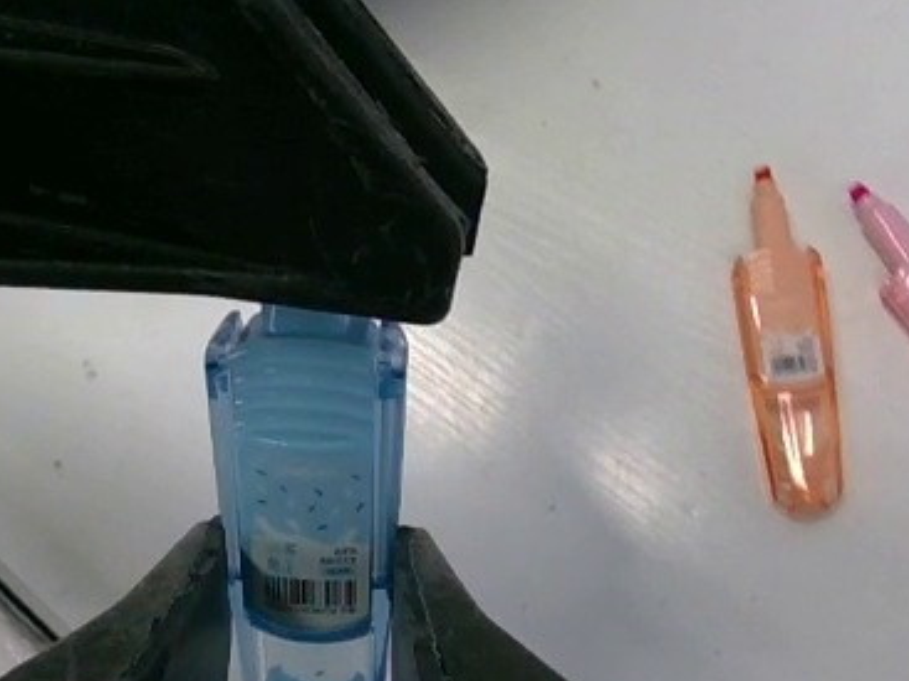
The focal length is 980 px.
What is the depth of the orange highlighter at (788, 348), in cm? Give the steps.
Real size ≈ 11.4 cm
Edges: (763, 169), (812, 515)
Size in the image = √((812 - 763)² + (515 - 169)²) = 349 px
Depth = focal length · real size / size in the image = 980 · 11.4 / 349 = 32.0 cm
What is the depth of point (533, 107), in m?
0.355
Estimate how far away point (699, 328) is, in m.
0.320
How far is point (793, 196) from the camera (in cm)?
31.9
